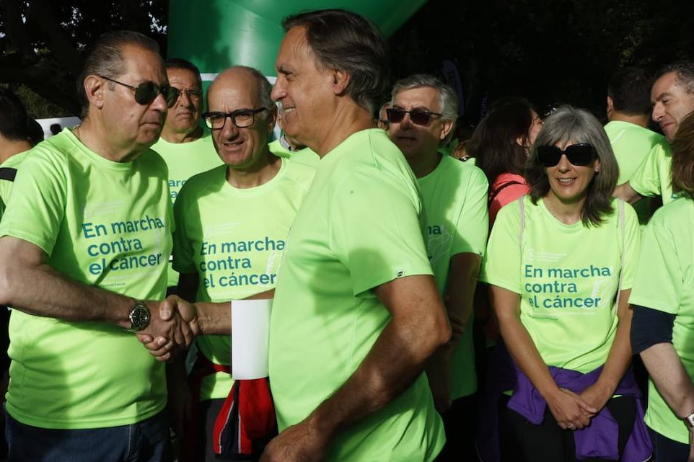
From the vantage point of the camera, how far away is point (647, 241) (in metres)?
2.91

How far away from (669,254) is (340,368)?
142cm

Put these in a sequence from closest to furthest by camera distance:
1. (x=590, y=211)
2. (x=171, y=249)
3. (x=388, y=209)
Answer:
(x=388, y=209) → (x=171, y=249) → (x=590, y=211)

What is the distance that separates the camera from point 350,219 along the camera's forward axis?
6.14 ft

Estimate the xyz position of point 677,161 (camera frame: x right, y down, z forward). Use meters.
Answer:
(1.16, -0.24, 2.94)

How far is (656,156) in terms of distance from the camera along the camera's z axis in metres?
4.44

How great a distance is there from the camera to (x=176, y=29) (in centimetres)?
581

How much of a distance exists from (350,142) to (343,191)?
0.57 feet

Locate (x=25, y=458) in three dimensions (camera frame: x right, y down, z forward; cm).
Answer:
(-102, 72, 262)

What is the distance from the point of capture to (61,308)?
2.39m

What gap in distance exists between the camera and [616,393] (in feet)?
10.7

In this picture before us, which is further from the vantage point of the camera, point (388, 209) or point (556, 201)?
point (556, 201)

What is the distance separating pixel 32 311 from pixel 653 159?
11.0ft

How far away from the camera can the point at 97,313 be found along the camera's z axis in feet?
8.09

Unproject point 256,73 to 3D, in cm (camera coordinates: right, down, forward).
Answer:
(-35, -62, 323)

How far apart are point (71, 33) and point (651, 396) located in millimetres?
13061

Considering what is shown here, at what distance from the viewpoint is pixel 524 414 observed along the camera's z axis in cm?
327

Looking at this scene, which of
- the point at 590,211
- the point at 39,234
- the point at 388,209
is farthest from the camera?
the point at 590,211

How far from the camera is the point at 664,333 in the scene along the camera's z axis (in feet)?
9.39

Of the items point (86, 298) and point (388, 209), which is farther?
point (86, 298)

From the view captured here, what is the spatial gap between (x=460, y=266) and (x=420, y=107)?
30.1 inches

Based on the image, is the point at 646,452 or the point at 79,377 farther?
the point at 646,452

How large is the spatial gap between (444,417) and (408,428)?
59.8 inches
